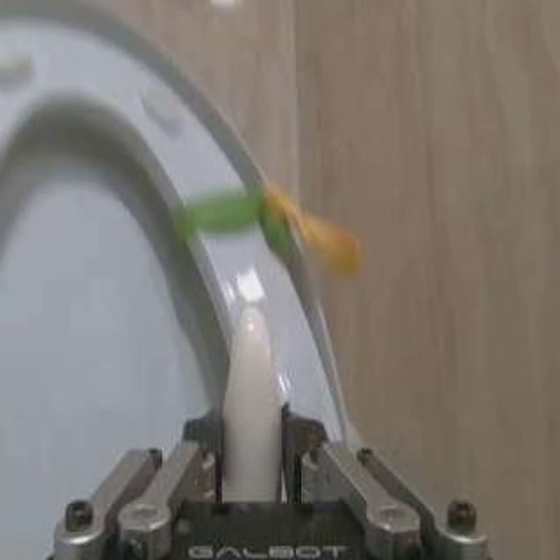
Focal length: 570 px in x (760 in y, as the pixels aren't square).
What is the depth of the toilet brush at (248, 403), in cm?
19.7
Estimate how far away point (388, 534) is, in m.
0.12
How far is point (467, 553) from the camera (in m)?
0.12
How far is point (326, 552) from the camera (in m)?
0.12
